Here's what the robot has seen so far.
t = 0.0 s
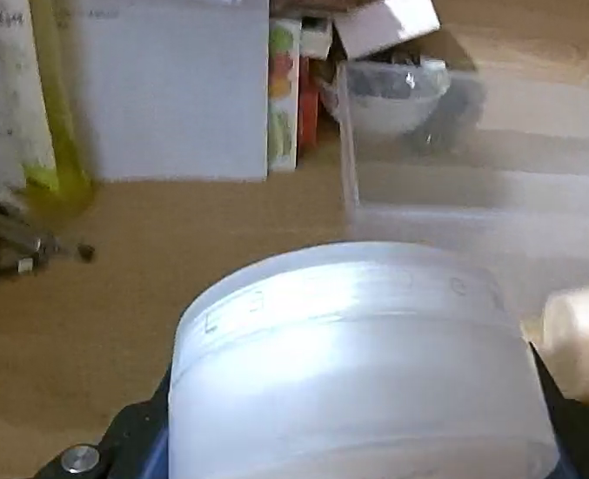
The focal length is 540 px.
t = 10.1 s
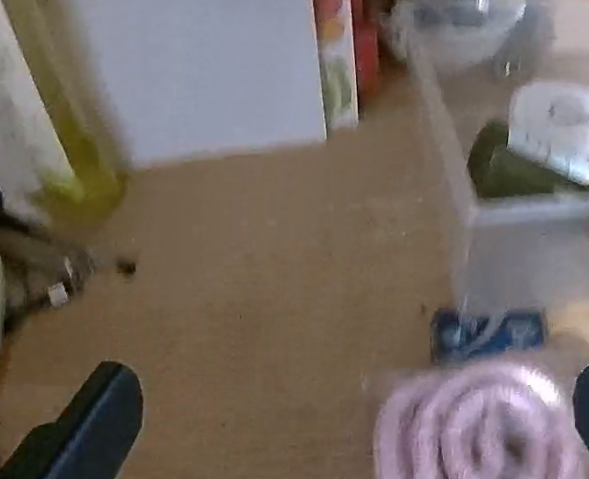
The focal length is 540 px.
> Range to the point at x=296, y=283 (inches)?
Roughly 10.0 in.
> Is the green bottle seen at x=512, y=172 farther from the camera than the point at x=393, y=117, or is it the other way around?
The point at x=393, y=117.
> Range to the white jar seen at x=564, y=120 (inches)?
Roughly 9.7 in.
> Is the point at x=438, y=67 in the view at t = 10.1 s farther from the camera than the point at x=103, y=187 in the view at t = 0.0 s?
No.
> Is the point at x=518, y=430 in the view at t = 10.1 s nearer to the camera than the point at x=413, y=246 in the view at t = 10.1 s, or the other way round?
The point at x=518, y=430 in the view at t = 10.1 s.
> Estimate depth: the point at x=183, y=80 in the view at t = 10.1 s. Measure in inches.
Roughly 11.0 in.
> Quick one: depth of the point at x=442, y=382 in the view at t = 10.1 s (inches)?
Roughly 7.1 in.
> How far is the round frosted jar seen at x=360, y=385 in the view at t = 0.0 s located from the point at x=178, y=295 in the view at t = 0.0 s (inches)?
Roughly 9.5 in.
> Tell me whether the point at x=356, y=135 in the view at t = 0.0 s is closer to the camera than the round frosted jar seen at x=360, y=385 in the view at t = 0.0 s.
No.
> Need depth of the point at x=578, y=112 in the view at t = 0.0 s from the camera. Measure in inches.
Roughly 13.8 in.
